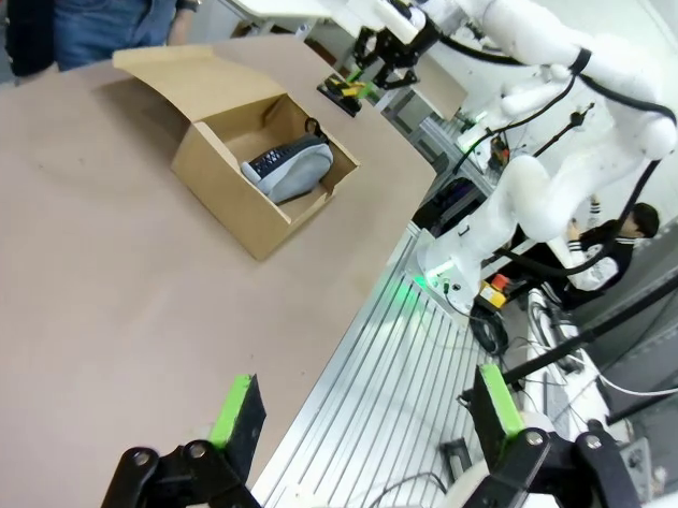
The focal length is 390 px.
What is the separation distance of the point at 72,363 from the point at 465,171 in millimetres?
1835

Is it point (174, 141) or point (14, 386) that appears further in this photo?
point (174, 141)

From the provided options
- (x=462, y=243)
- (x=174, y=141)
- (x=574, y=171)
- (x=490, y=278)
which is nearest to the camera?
(x=174, y=141)

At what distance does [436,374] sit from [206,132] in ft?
2.252

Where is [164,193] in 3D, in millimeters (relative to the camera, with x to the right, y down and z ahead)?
(-228, -79, 473)

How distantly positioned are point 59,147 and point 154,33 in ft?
1.359

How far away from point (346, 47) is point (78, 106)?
8.915 ft

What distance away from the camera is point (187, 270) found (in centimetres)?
43.9

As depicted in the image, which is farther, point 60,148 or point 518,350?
point 518,350

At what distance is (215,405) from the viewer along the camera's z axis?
0.372m

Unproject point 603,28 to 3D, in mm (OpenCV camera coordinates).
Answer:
(2148, -1846, 2256)

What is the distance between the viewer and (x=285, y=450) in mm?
538

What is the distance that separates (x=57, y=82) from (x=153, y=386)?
46.9 centimetres

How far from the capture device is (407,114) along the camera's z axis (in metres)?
2.797

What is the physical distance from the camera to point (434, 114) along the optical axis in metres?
1.871

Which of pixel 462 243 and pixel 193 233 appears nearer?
pixel 193 233

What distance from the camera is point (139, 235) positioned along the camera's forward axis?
0.420 metres

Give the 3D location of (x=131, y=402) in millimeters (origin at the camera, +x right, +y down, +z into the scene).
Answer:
(-199, 142, 319)

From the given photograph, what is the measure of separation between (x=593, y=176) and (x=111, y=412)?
85.7 centimetres

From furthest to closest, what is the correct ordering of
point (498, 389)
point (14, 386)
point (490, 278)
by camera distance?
point (490, 278) → point (14, 386) → point (498, 389)

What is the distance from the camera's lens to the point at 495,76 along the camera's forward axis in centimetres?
276.5

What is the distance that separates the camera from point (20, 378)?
0.257m

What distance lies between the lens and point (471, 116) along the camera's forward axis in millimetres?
2134
